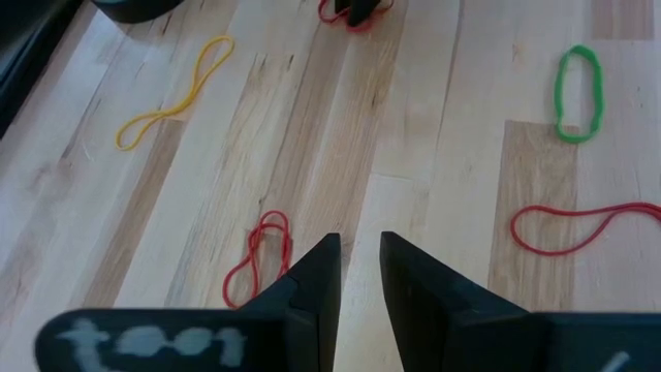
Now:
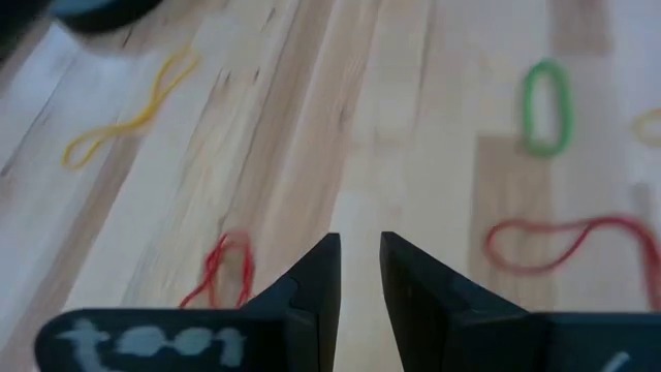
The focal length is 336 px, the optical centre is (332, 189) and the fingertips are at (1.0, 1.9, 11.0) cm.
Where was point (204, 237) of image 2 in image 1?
[246, 216]
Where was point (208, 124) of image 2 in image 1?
[246, 108]
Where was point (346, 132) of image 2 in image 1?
[378, 117]
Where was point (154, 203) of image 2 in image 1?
[199, 183]
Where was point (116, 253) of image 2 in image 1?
[167, 230]
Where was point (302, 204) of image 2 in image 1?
[336, 185]
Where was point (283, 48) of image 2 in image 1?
[316, 32]
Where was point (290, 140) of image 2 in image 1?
[324, 124]
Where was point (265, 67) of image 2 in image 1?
[300, 52]
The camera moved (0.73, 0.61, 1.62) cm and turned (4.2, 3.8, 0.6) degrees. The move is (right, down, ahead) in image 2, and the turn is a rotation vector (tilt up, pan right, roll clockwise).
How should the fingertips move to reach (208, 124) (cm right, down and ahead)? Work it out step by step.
In image 1: (246, 108)
Lens distortion: small
With the camera's turn undone = (246, 108) rotated by (-4.2, -3.8, -0.6) degrees = (223, 133)
Parallax in x = 223 − 208 = 15 px
Pixels from centre = 223 − 332 = -109 px
Depth = (focal length × move right − pixels from centre × move ahead) / parallax = (336 × 0.73 − (-109) × 1.62) / 15 = (245.28 − (-176.58)) / 15 = 421.86 / 15 = 28.1 cm
Right of the camera = (x − centre x) × depth / focal length = (208 − 332) × 28.1 / 336 = -10.4 cm
Down from the camera = (y − centre y) × depth / focal length = (124 − 189) × 28.1 / 336 = -5.4 cm
Offset = (right, down, depth) − fingertips = (-10.4, -5.4, 28.1) − (1.0, 1.9, 11.0) = (-11.4, -7.3, 17.1) cm
Between the fingers? no
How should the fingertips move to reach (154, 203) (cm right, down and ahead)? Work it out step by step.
In image 1: (199, 183)
Lens distortion: small, but the point shifts too little to triangulate reliably
Depth by eye ≈ 25.6 cm
Right of the camera ≈ -13.7 cm
Down from the camera ≈ 1.0 cm
Offset = (right, down, depth) − fingertips = (-13.7, 1.0, 25.6) − (1.0, 1.9, 11.0) = (-14.7, -0.9, 14.6) cm
Between the fingers? no
